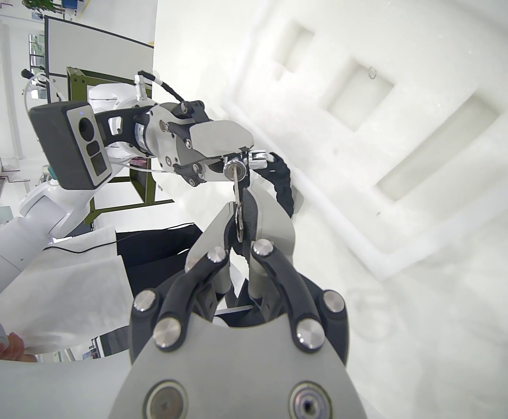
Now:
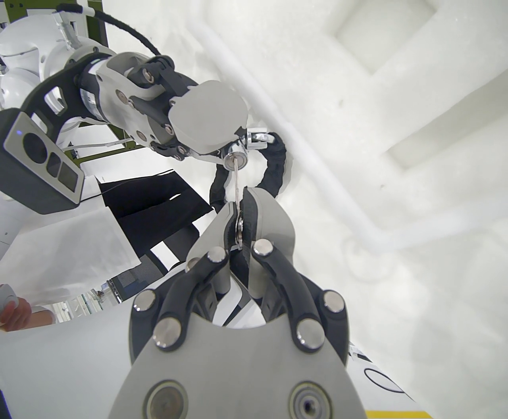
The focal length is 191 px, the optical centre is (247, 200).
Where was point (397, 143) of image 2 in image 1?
[382, 177]
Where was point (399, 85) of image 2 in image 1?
[376, 135]
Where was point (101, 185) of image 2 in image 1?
[117, 233]
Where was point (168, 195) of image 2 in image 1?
[178, 249]
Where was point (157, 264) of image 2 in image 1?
hidden
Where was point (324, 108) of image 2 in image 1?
[323, 156]
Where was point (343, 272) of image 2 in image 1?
[358, 315]
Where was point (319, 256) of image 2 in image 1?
hidden
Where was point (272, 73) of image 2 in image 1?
[282, 135]
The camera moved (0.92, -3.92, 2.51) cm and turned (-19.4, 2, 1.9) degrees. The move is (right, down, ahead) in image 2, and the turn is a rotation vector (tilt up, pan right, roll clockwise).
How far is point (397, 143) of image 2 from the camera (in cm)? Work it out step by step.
In image 1: (382, 177)
Lens distortion: too large to triangulate
Depth ~ 12.8 cm
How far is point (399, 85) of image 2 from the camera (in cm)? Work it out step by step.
In image 1: (376, 135)
Lens distortion: too large to triangulate
Depth ~ 11.3 cm
